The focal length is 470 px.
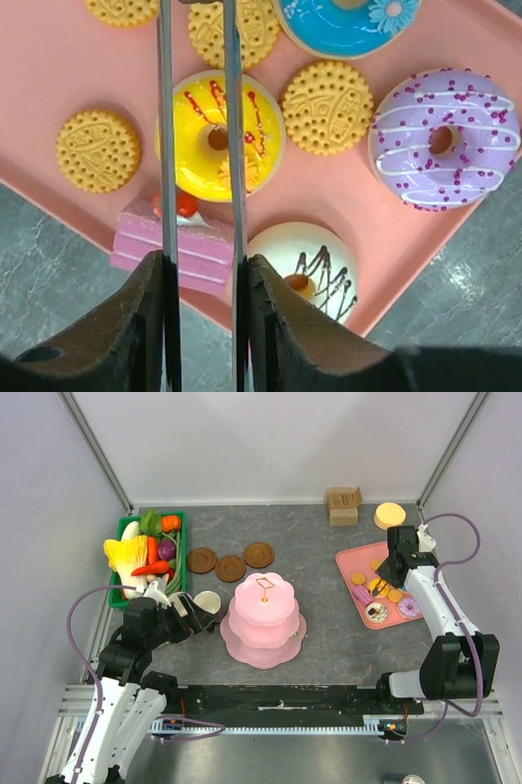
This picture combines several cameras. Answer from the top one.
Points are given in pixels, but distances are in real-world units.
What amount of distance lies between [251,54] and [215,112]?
38mm

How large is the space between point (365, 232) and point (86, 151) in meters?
0.164

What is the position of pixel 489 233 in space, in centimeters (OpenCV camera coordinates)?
(12.6, 2.1, 27.3)

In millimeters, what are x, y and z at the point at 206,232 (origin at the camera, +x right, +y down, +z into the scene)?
(-30, 19, 248)

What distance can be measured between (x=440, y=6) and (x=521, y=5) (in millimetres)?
39

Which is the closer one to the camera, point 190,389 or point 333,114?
point 333,114

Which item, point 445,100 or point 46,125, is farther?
point 46,125

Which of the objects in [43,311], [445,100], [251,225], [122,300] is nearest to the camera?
[122,300]

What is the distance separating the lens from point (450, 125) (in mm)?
246

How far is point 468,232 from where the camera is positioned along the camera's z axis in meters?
0.273

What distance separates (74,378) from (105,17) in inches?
9.44

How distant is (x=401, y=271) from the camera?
27.2 centimetres

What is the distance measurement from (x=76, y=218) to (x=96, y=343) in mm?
209

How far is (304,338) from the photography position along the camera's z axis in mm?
83

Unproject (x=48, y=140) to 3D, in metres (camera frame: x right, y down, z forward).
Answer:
(-0.125, -0.033, 0.264)

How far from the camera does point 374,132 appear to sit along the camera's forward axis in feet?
0.783

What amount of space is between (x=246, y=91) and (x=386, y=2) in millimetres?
72

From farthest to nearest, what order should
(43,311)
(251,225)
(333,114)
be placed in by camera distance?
1. (43,311)
2. (251,225)
3. (333,114)

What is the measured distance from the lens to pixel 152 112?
257 mm

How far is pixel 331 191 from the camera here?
0.267 meters

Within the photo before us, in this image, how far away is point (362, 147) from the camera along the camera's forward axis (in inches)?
10.29

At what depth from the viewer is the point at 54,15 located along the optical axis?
0.818ft

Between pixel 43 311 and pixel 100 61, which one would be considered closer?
pixel 100 61
